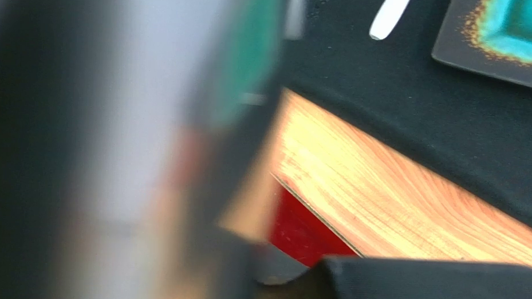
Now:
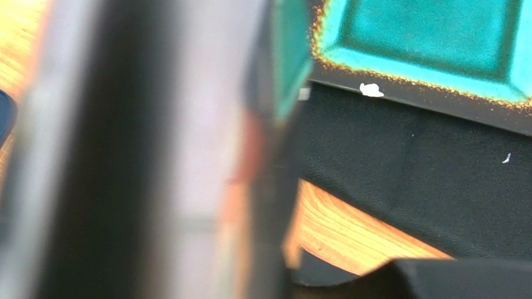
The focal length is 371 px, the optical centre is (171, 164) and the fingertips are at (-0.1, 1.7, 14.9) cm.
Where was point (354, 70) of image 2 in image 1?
[526, 62]
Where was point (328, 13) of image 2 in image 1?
out of view
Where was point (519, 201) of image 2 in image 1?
out of view
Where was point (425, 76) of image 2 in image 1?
out of view
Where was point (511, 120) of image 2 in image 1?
out of view
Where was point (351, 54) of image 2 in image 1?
[521, 45]
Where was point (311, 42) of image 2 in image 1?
[472, 29]
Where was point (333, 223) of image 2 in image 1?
[480, 232]
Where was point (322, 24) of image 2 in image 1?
[487, 9]
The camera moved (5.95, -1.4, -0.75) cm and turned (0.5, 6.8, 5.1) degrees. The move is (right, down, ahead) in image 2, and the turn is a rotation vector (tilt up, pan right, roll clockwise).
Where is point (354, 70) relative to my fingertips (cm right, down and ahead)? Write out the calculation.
Match in image 1: (526, 62)
Lens distortion: small
Corrected for the turn = (526, 62) rotated by (-0.5, -6.8, -5.1) degrees = (440, 49)
Parallax in x = 440 - 354 = 86 px
Pixels from centre = 440 - 171 = 269 px
Depth = (focal length * move right - pixels from centre * move ahead) / parallax = (371 * 5.95 - 269 * (-0.75)) / 86 = (2207.45 - (-201.75)) / 86 = 2409.2 / 86 = 28.0 cm
Right of the camera: about 14.0 cm
Down from the camera: about -7.2 cm
From the fingertips = (right, down, depth) - fingertips = (14.0, -7.2, 28.0) - (-0.1, 1.7, 14.9) = (14.1, -8.9, 13.1) cm
If I closed now, would that point be between the fingertips? no
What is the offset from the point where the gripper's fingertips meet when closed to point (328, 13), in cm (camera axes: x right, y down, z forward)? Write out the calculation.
Match in image 1: out of view, so can't triangulate
Depth by eye: about 29.2 cm
Right of the camera: about 12.6 cm
Down from the camera: about -12.0 cm
From the fingertips = (right, down, depth) - fingertips = (12.6, -12.0, 29.2) - (-0.1, 1.7, 14.9) = (12.7, -13.7, 14.3) cm
If I closed now, would that point be between the fingertips? no
